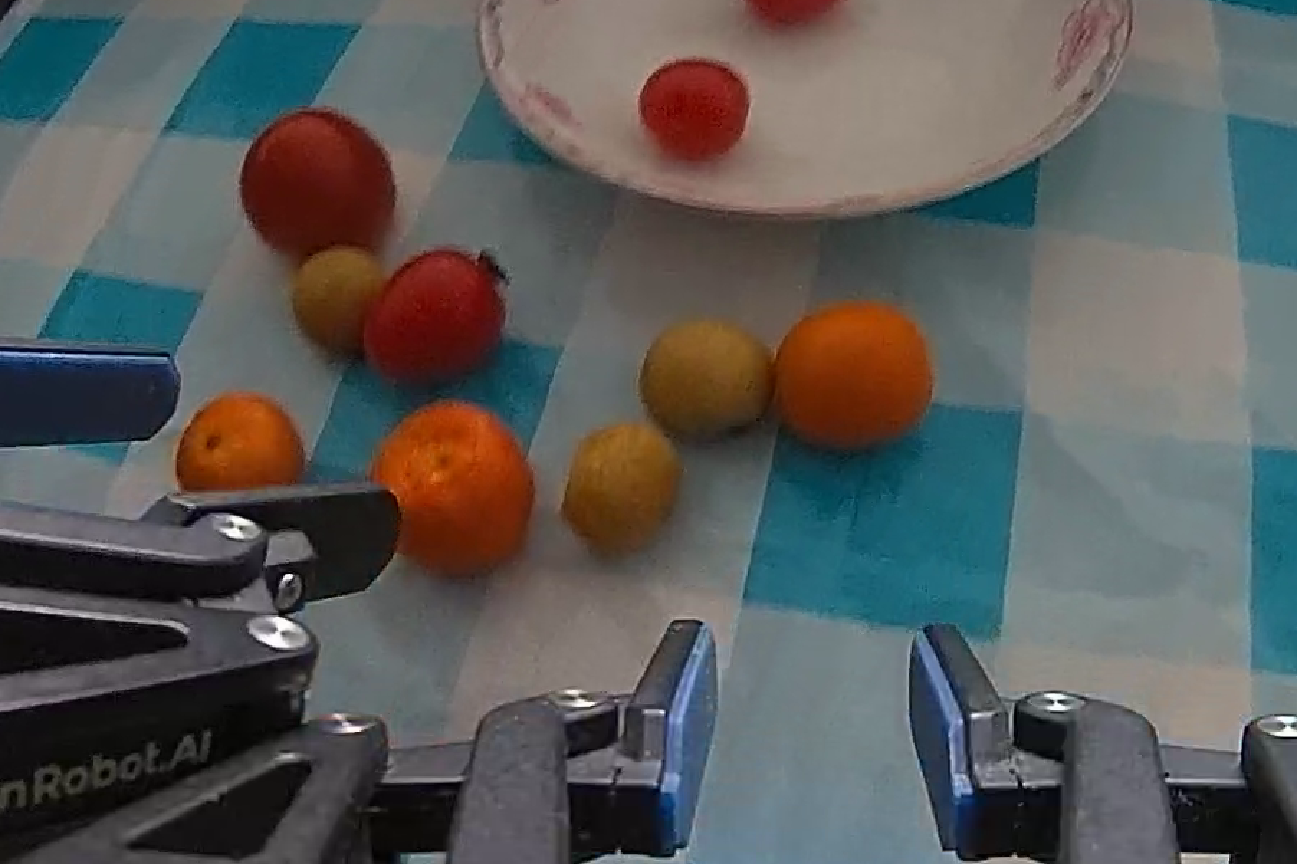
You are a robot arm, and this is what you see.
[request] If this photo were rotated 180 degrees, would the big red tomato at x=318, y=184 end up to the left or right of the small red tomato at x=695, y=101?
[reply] Right
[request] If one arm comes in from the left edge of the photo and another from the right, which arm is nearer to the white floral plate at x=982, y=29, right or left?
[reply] Right
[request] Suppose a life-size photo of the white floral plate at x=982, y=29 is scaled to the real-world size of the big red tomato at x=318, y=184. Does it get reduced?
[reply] Yes
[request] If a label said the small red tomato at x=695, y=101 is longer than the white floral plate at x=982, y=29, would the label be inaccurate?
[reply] Yes
